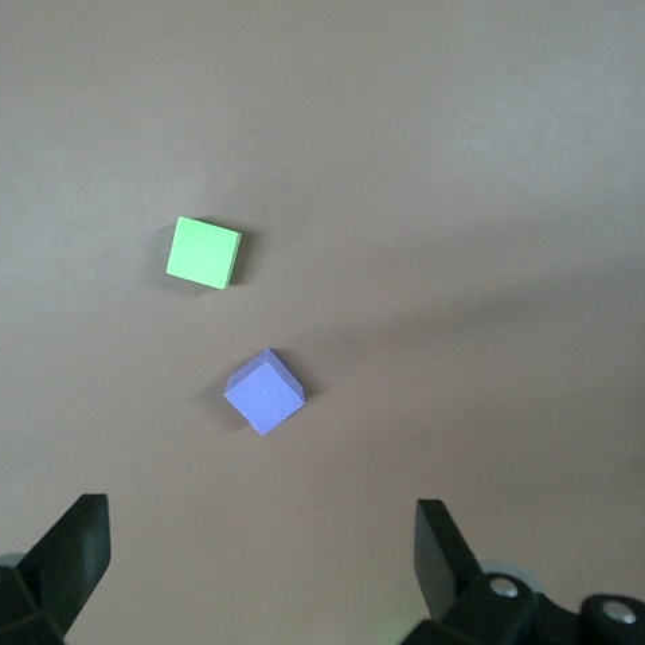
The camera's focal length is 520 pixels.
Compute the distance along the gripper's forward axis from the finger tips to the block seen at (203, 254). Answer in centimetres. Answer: About 36 centimetres.
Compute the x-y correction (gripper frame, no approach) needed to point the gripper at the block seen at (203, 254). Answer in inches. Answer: Left 3 inches, up 4 inches.
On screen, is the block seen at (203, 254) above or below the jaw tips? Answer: Above.
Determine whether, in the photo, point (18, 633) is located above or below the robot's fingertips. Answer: Below.
